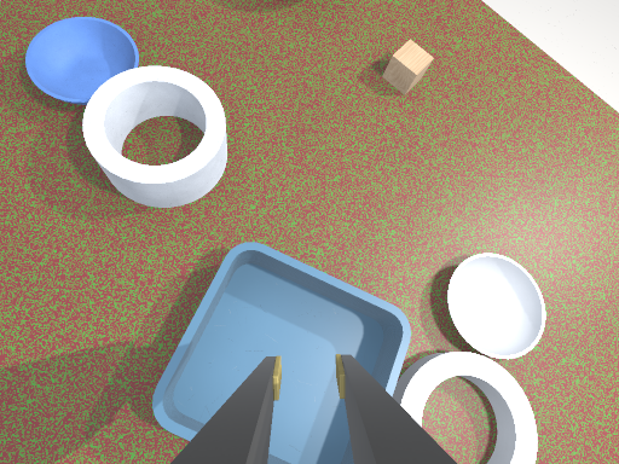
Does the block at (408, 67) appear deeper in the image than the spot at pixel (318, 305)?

Yes.

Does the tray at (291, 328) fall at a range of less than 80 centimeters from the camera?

Yes.

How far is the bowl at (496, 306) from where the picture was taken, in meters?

0.359 meters.

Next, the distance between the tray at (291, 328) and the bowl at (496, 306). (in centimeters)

18.4 centimeters.

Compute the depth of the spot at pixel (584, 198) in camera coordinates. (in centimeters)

41.8 centimeters.

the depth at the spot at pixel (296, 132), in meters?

0.387 meters.

